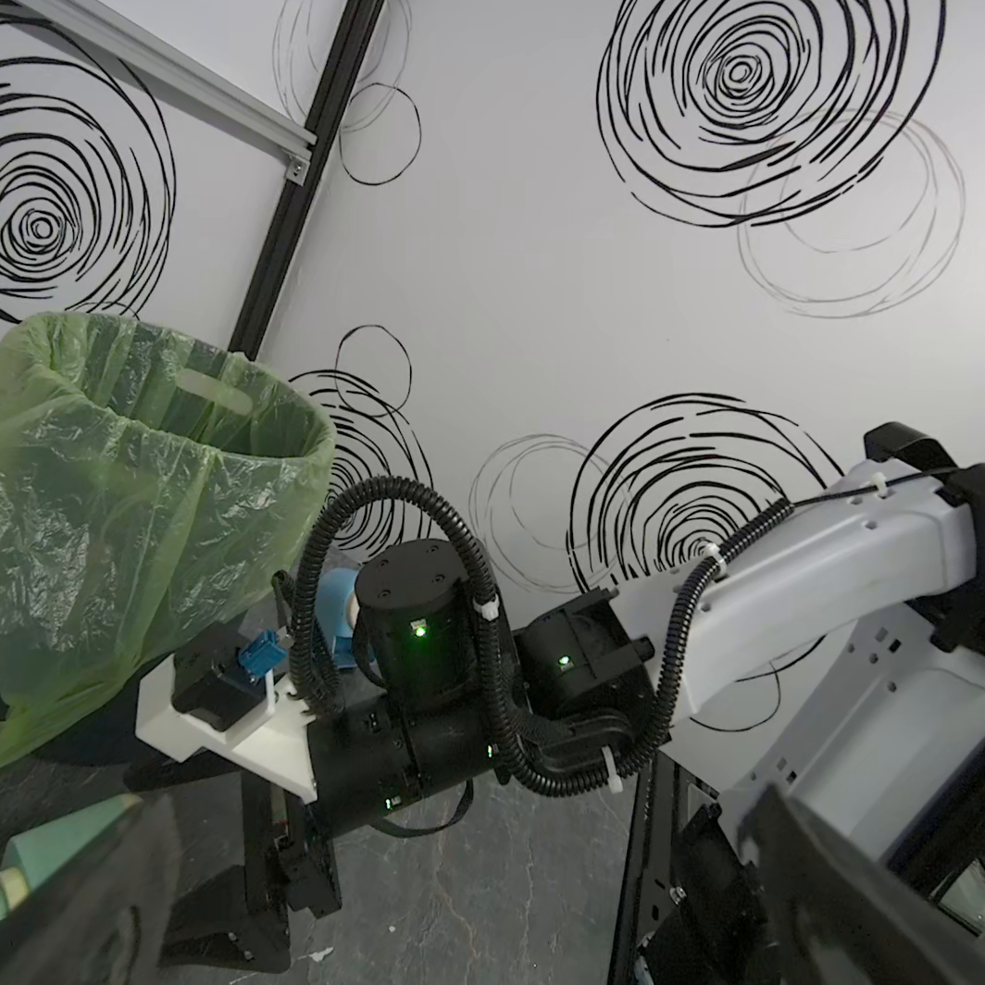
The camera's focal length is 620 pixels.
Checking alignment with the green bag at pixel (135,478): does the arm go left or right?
left
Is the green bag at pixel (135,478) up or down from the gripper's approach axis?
down
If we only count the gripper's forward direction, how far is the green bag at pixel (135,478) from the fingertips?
around 0.230 m
